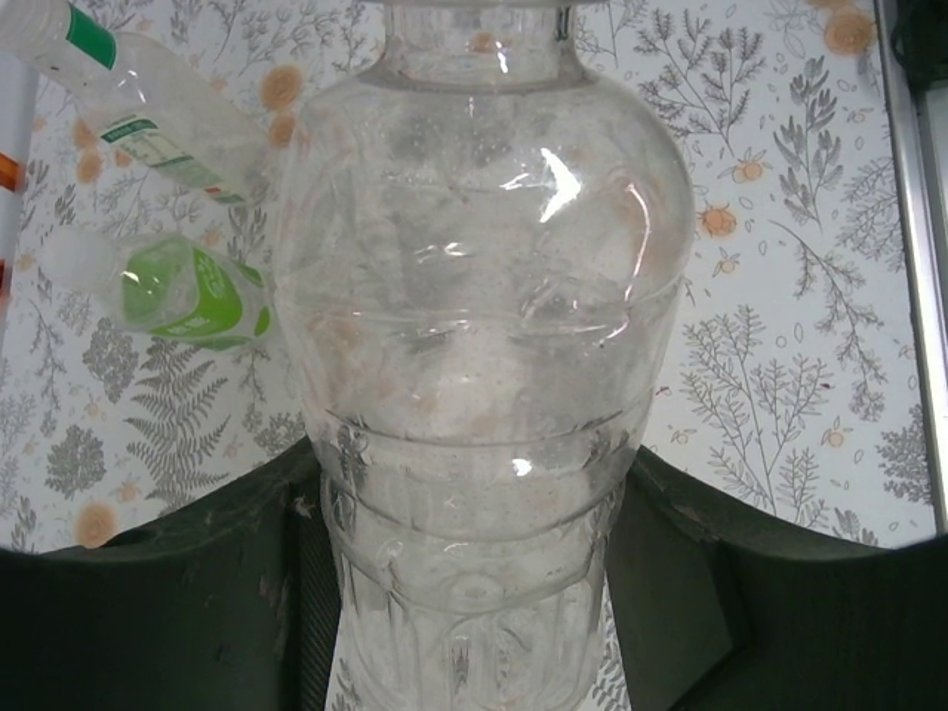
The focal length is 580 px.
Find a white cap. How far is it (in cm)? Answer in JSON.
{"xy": [77, 258], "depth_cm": 29.7}
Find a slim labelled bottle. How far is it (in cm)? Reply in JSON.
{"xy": [145, 102], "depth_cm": 34.8}
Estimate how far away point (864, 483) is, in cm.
32.2
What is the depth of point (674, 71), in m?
0.388
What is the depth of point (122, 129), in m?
0.361
